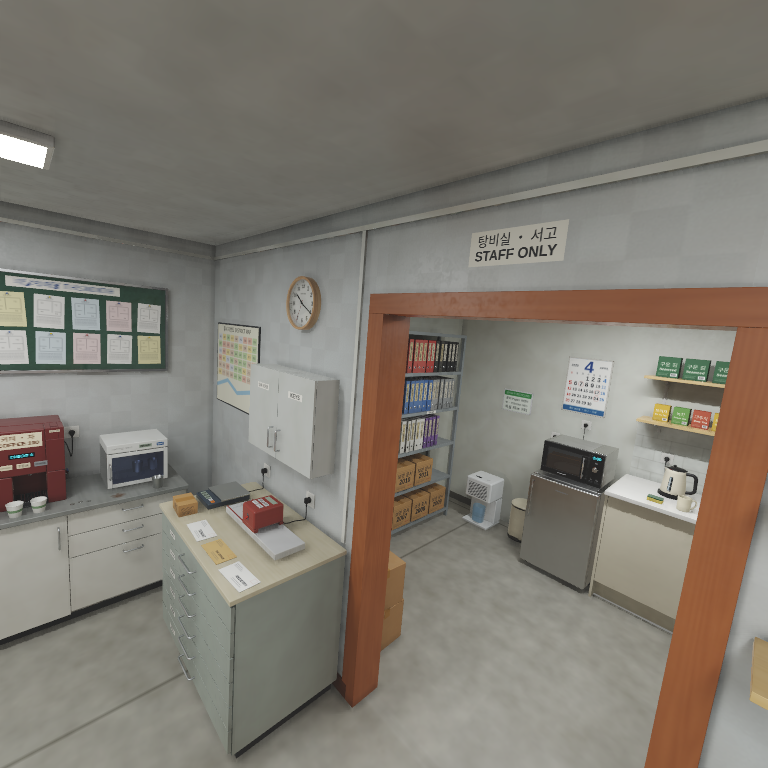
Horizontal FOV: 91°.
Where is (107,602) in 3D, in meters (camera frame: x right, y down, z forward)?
(-1.864, 1.473, 2.533)

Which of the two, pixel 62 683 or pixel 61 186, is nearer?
pixel 61 186

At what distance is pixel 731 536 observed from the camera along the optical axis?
34.99 inches

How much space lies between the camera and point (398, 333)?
1.785 meters

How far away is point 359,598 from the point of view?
1.906 meters

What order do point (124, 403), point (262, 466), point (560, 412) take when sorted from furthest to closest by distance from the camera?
point (560, 412) → point (124, 403) → point (262, 466)

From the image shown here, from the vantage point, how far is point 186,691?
200.5cm

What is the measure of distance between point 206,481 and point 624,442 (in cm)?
371.4

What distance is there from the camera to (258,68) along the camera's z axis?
0.868 meters

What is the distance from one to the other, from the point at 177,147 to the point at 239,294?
1.532 meters

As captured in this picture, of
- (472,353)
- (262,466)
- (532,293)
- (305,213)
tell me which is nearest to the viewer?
(532,293)

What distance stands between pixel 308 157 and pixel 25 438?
2289 mm

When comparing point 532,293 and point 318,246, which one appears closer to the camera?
point 532,293

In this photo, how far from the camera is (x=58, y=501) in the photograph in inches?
91.47

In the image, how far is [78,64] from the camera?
0.907m

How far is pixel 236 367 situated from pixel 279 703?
206.4 centimetres

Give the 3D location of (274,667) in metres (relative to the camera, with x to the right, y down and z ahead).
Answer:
(-0.513, 1.329, 1.761)

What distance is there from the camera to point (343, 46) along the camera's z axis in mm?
779

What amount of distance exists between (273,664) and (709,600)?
5.707ft

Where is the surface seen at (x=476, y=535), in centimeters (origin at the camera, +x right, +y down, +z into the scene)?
(94.2, 154.2, 382.6)

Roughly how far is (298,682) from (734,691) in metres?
1.773

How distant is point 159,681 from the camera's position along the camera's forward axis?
204.8 centimetres

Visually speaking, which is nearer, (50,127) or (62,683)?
(50,127)
